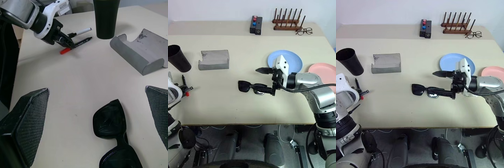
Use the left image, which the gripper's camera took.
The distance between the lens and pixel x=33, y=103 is 0.074 meters.
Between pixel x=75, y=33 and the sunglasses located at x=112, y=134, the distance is 0.379 meters.
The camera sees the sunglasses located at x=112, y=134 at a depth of 0.205 meters.
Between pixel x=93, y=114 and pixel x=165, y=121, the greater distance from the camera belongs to pixel x=93, y=114.
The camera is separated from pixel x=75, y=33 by 0.479 meters.
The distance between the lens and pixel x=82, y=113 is 0.249 meters.
